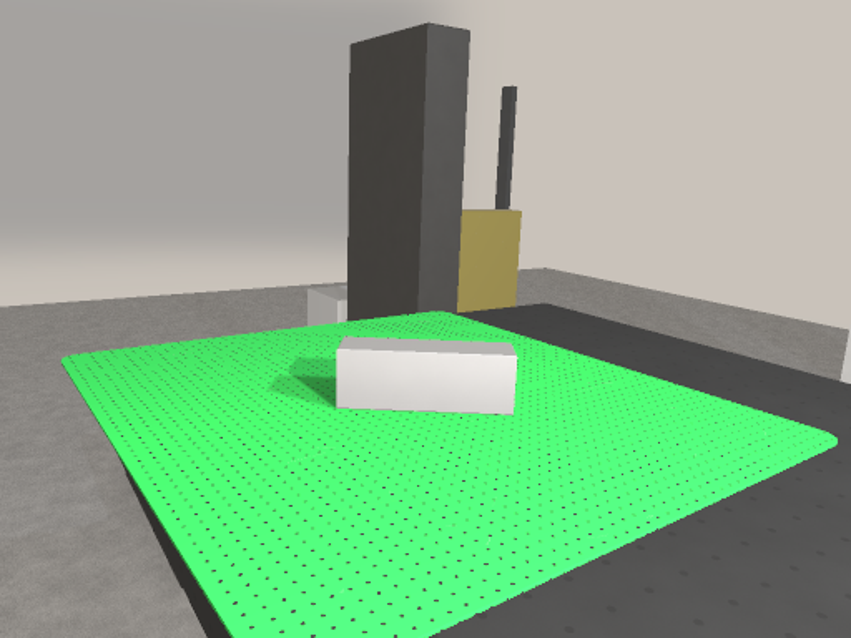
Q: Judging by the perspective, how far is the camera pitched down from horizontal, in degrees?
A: Approx. 13 degrees
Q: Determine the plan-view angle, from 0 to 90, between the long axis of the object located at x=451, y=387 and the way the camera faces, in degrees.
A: Approx. 90 degrees
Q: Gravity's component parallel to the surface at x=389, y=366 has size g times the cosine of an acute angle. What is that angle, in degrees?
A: Approx. 0 degrees
